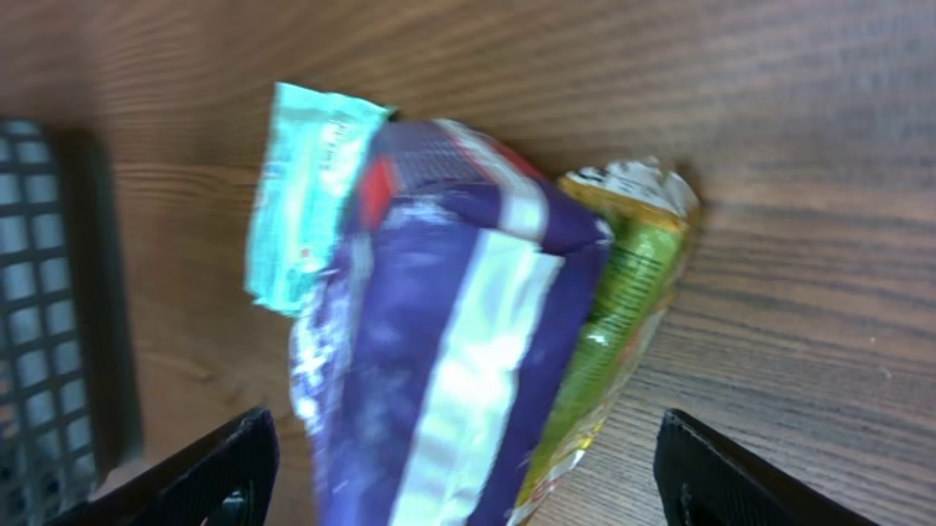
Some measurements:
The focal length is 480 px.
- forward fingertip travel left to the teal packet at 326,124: 0.169 m.
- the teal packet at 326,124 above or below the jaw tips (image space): Above.
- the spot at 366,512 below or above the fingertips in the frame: Below.
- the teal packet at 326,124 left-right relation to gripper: Left.
